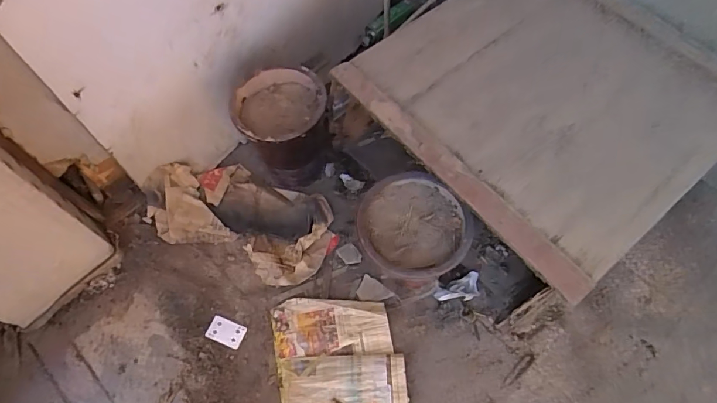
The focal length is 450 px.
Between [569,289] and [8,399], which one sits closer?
[569,289]

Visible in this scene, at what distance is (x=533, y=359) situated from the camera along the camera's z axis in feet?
3.826

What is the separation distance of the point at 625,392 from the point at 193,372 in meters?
1.096

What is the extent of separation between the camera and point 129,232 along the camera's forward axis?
52.66 inches

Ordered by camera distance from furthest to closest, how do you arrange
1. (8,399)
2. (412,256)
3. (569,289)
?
1. (8,399)
2. (412,256)
3. (569,289)

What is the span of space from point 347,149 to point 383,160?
128 millimetres

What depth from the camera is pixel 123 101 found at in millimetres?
1127

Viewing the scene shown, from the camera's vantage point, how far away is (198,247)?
1.314 m

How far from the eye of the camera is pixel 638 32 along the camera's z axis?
111.1 centimetres

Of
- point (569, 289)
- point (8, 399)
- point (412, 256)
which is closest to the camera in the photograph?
point (569, 289)

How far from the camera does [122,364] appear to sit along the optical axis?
116.7cm

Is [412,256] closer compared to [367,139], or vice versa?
[412,256]

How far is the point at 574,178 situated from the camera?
92.7 cm

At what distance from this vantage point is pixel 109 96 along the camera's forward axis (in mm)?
1102

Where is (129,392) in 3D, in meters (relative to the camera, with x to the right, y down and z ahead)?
(-0.582, 0.484, 1.139)

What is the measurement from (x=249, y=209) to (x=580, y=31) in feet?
3.343

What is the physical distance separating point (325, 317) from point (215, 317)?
0.301 metres

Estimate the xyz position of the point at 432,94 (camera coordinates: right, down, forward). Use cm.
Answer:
(16.7, -24.2, 101.0)

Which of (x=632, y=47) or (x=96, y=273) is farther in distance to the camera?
(x=96, y=273)

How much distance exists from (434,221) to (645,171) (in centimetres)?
45.5

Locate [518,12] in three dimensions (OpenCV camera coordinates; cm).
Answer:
(39.3, -46.5, 110.2)

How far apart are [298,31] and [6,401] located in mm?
1289

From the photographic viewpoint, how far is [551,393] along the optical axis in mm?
1127
